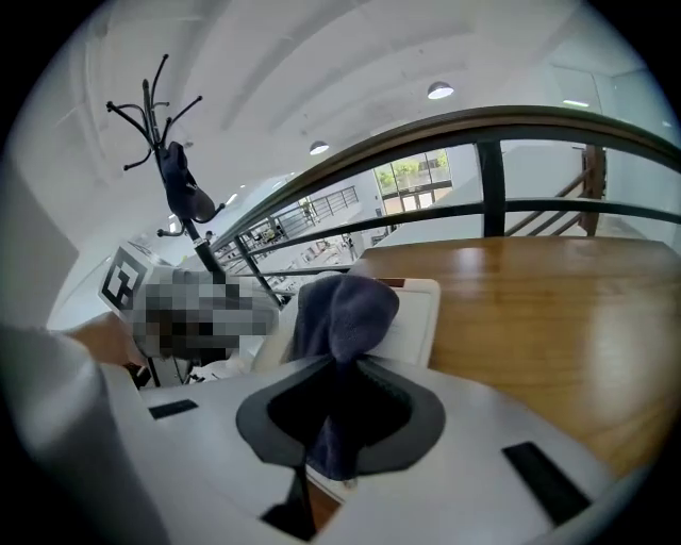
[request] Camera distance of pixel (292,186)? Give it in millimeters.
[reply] Maybe 525 millimeters.
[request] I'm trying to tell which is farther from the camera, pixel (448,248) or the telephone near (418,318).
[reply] pixel (448,248)
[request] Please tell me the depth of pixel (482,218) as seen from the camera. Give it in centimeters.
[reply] Approximately 33.3 centimeters.
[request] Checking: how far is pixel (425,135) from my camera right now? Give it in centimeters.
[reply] Close to 26.4 centimeters.
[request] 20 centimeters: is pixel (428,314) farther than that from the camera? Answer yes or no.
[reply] no
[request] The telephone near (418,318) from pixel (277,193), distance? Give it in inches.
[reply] approx 26.5 inches
